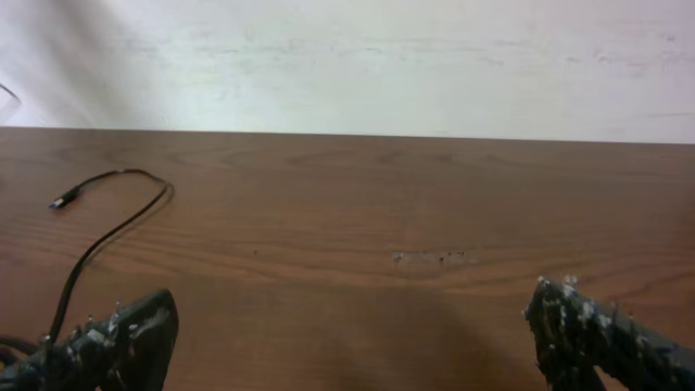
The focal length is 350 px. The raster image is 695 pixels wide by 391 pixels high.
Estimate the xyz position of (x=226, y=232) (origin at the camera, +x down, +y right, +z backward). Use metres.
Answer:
(0.043, -0.129, -0.386)

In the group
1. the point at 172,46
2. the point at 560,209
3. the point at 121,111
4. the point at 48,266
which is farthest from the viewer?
the point at 121,111

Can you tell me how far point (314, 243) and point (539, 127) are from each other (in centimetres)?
42.9

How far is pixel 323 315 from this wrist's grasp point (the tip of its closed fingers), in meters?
0.21

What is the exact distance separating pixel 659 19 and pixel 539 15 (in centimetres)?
15.7

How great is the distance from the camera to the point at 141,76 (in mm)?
590

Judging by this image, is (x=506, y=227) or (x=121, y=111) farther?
(x=121, y=111)

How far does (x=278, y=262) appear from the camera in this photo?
0.34 metres

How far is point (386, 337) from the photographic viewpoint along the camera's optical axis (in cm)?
27.4

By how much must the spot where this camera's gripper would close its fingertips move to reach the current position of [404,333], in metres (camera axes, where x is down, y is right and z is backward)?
(0.075, 0.047, -0.181)

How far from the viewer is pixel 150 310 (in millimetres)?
83

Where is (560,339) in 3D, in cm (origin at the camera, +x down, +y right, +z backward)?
(3.4, 5.1, -8.2)

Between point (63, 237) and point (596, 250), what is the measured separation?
0.56 meters

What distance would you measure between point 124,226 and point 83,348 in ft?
1.28

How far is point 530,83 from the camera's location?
533mm

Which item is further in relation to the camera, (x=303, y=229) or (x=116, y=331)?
(x=303, y=229)

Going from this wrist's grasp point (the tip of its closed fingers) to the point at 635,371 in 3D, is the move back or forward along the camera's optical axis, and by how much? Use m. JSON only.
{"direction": "back", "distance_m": 0.033}

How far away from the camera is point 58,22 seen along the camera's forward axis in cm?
55.8

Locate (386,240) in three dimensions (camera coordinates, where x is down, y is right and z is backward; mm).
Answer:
(49, 44, -371)

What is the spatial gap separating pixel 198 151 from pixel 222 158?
0.05 meters

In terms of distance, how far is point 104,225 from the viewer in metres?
0.40

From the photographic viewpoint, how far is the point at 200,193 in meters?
0.46

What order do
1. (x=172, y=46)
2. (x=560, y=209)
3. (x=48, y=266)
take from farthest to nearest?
(x=172, y=46), (x=560, y=209), (x=48, y=266)

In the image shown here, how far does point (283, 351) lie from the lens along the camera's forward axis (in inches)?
10.44

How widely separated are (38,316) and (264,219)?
0.21 meters

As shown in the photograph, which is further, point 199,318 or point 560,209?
point 560,209

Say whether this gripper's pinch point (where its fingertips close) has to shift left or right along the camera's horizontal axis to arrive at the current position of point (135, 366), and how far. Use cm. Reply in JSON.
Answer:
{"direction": "left", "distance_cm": 4.8}
